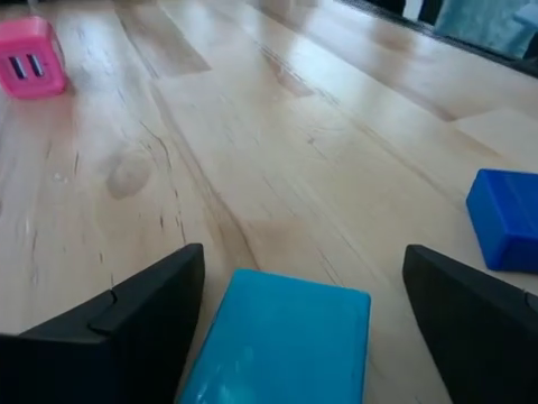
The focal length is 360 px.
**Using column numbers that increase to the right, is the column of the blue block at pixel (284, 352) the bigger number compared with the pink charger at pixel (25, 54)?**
Yes

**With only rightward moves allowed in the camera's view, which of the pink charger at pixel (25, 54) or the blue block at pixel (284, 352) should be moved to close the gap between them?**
The pink charger

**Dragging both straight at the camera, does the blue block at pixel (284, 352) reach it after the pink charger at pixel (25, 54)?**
No

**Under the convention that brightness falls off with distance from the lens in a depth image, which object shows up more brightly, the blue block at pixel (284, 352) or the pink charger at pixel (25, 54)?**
The blue block

